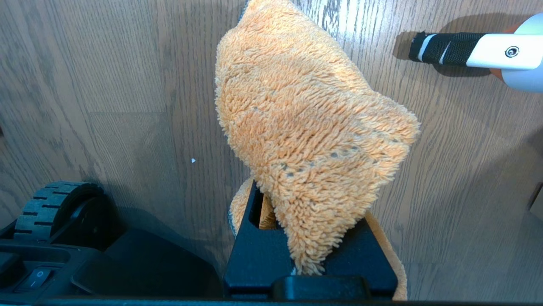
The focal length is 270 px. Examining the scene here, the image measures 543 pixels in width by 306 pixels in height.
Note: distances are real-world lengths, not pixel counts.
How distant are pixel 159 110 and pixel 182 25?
0.129 m

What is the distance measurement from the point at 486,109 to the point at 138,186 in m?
0.574

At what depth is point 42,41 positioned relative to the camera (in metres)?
0.383

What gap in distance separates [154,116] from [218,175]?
0.137 metres

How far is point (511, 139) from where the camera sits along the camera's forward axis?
1.387ft

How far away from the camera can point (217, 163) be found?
45.2cm

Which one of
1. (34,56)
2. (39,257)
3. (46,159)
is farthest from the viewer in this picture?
(46,159)

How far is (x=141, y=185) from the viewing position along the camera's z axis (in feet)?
1.554

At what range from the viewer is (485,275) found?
1.770 ft

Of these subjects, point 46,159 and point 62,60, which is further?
point 46,159

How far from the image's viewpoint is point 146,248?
0.465 meters

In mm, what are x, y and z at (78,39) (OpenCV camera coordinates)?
(-272, -158, 380)

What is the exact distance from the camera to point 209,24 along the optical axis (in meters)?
0.367

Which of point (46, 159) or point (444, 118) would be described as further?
point (46, 159)

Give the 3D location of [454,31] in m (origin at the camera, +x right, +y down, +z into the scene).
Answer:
(0.245, -0.163, 0.363)

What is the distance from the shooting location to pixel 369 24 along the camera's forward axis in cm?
36.1

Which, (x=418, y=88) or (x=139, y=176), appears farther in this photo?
(x=139, y=176)

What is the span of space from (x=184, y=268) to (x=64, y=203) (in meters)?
0.215

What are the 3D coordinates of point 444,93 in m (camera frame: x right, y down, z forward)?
(0.253, -0.086, 0.397)

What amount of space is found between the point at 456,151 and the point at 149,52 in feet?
1.614

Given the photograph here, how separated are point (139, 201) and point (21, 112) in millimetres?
225

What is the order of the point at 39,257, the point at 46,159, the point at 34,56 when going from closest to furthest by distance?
the point at 39,257 < the point at 34,56 < the point at 46,159

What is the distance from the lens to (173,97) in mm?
409
